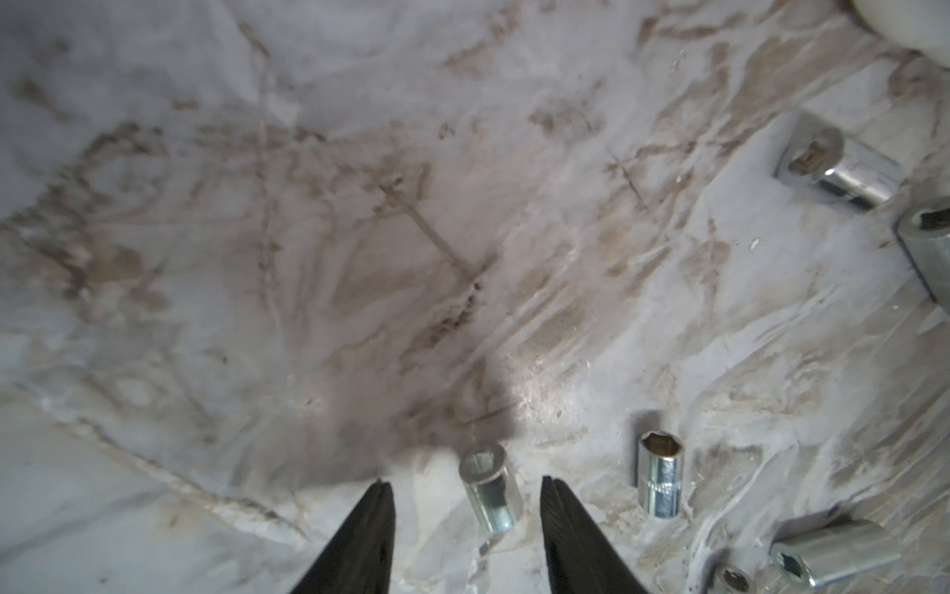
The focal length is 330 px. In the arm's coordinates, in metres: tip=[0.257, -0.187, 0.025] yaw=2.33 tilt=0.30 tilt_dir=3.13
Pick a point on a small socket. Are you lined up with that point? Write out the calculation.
Small socket: pixel (491, 489)
Spot straight below the gripper: (467, 489)
Gap right in the image ≈ 0.007 m
Gap up in the image ≈ 0.000 m
Image right, in the arm's axes = (cos(yaw), sin(yaw)) = (cos(2.33), sin(2.33)) = (-0.688, 0.725)
Image up, in the arm's axes = (-sin(yaw), cos(yaw)) = (-0.725, -0.688)
Move = gap right · image right + gap up · image up = 0.007 · (-0.688, 0.725) + 0.000 · (-0.725, -0.688) = (-0.005, 0.005) m
Target = tip + move = (0.257, -0.187) + (-0.005, 0.005) = (0.252, -0.182) m
Distance to move = √((-0.005)² + 0.005²) = 0.007 m
Lined up (within 0.02 m)? 0.007 < 0.02, so yes
